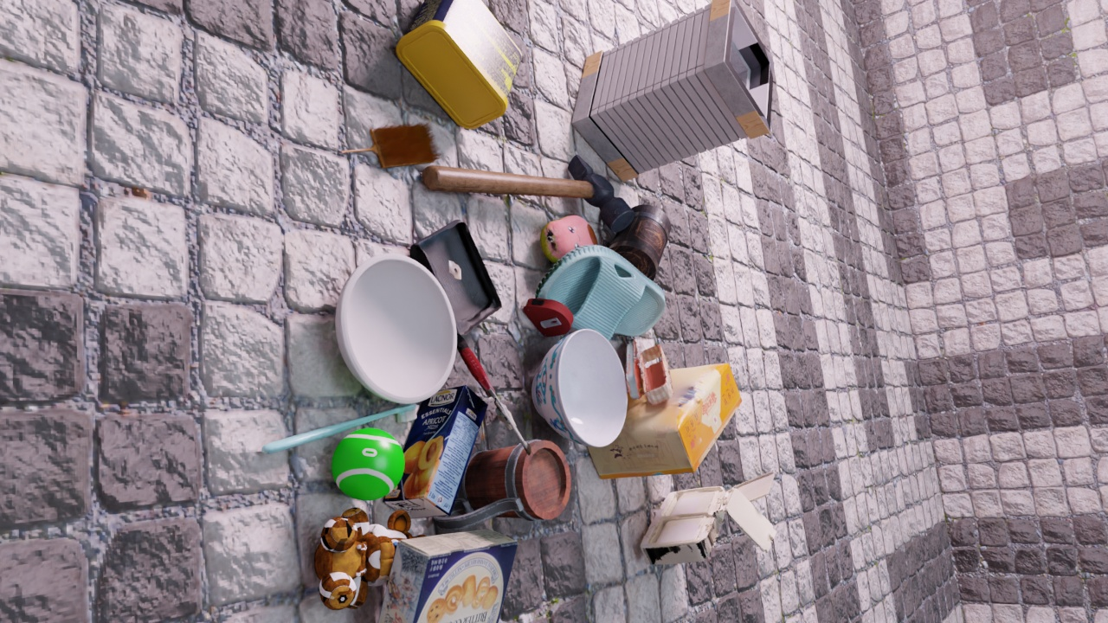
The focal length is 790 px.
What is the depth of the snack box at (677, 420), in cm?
108.7
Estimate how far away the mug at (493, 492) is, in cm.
82.0
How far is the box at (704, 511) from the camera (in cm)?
109.6
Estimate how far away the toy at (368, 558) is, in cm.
71.3
